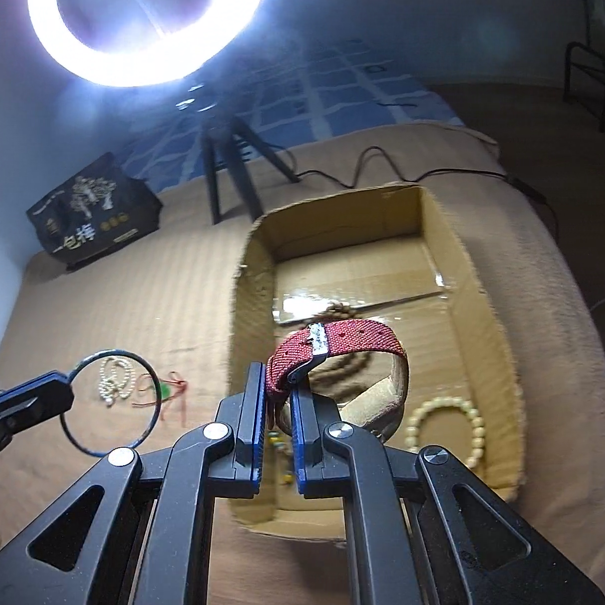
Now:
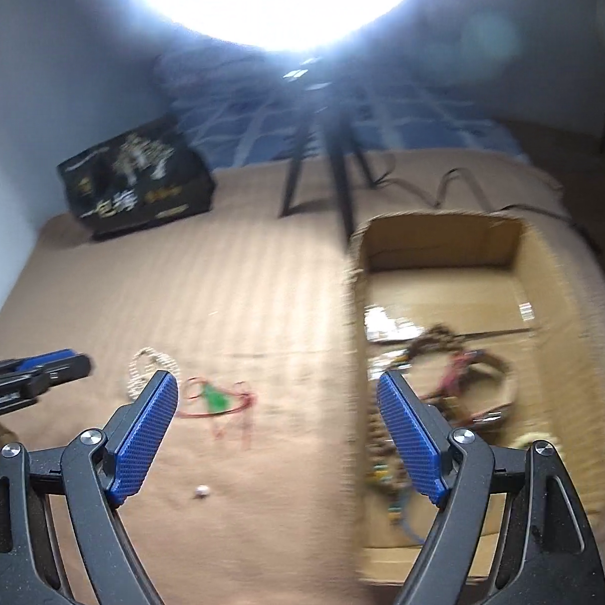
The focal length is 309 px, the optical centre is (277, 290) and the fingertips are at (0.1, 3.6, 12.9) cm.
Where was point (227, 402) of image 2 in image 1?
[169, 390]
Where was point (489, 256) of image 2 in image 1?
[396, 226]
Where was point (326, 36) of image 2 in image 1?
[197, 65]
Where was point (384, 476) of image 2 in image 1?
[277, 442]
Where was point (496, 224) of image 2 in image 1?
[388, 194]
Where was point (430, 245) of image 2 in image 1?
[329, 228]
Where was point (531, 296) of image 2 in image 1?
[437, 258]
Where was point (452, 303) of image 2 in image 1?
[359, 278]
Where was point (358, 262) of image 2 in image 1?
[243, 259]
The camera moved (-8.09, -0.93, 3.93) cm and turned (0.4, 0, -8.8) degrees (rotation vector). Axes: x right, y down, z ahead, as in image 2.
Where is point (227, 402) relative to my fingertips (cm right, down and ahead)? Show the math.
Same point in image 1: (169, 390)
Lens distortion: too large to triangulate
Estimated depth ≈ 24.3 cm
Right of the camera ≈ -4.1 cm
Down from the camera ≈ 9.3 cm
From the fingertips = (right, down, depth) - fingertips = (-4.1, 9.3, 24.3) - (0.1, 3.6, 12.9) = (-4.2, 5.7, 11.4) cm
Would closing now pinch that exact spot? no
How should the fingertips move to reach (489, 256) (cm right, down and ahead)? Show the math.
Same point in image 1: (396, 226)
Lens distortion: too large to triangulate
Estimated depth ≈ 24.6 cm
Right of the camera ≈ 20.6 cm
Down from the camera ≈ -3.3 cm
From the fingertips = (right, down, depth) - fingertips = (20.6, -3.3, 24.6) - (0.1, 3.6, 12.9) = (20.5, -6.9, 11.7) cm
Would closing now pinch that exact spot? no
